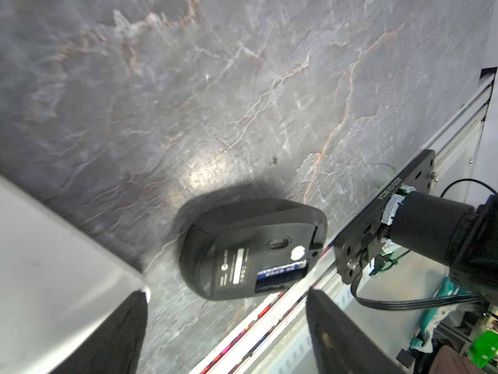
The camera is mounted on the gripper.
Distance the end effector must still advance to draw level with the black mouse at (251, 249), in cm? 2.5
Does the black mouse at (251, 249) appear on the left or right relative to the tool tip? right
